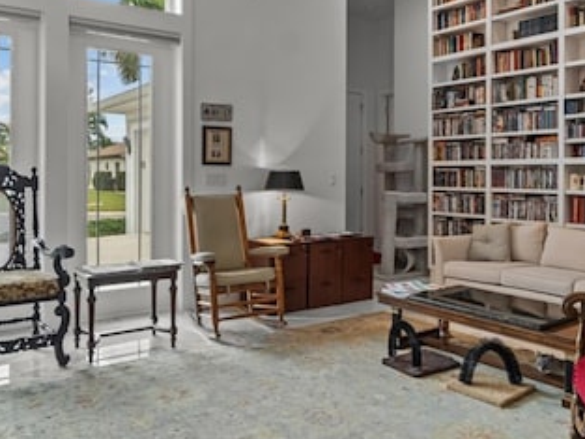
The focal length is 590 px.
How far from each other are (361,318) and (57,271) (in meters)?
2.35

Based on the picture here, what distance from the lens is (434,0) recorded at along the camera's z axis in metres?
6.42

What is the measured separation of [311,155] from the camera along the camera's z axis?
5.87 m

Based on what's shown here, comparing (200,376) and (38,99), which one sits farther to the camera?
(38,99)

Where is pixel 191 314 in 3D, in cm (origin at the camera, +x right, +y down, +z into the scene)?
(-82, 78, 511)

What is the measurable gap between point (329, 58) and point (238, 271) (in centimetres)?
248

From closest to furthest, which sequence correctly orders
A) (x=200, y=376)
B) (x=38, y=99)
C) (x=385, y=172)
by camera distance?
(x=200, y=376), (x=38, y=99), (x=385, y=172)

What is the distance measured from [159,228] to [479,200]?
3.25 m

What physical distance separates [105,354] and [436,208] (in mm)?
3923

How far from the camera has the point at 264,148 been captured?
5.56 meters

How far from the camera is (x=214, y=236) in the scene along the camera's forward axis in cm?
483

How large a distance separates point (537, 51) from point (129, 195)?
3943 mm

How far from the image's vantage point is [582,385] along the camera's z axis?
2.12 metres

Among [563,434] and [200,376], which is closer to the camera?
[563,434]

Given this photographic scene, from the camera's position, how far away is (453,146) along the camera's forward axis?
21.0ft

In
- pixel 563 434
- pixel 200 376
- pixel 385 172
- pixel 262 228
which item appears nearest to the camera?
pixel 563 434

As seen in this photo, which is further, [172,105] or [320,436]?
[172,105]

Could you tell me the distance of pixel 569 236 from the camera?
185 inches

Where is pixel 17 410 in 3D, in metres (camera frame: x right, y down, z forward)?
(-1.34, 0.93, 3.15)

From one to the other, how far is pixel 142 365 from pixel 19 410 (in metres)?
0.80

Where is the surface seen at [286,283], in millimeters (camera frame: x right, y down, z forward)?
(-32, 536, 5177)

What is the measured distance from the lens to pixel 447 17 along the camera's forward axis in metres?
6.31

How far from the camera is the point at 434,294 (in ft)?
11.8
